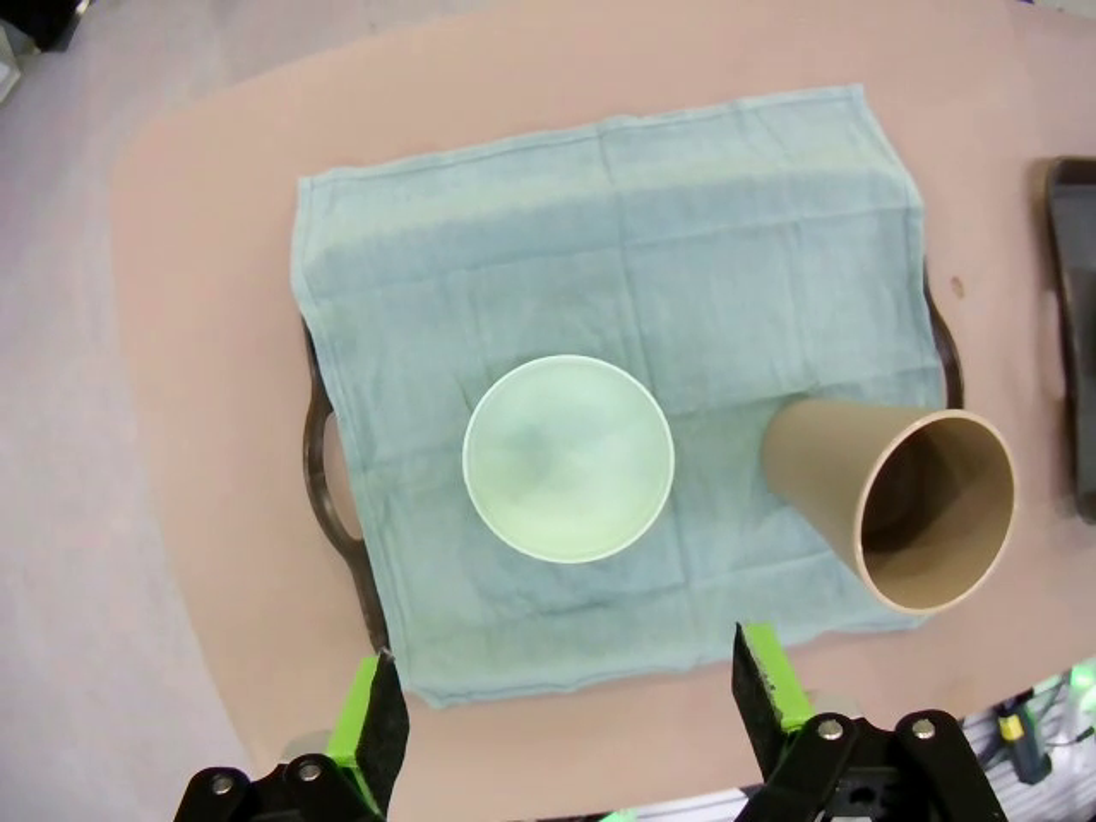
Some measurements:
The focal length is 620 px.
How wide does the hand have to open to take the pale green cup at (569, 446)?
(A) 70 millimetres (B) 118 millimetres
B
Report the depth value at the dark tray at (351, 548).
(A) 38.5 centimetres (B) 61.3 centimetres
A
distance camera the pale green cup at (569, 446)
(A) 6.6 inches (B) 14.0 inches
B
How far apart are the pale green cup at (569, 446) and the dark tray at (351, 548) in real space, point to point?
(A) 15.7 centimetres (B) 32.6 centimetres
A
